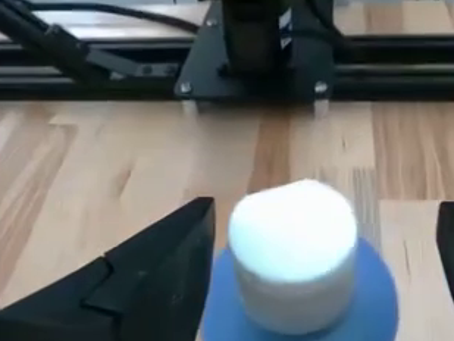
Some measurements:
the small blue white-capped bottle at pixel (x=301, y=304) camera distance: 9.3 cm
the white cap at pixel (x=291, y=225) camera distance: 9.5 cm
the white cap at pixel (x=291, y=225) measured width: 2.4 cm
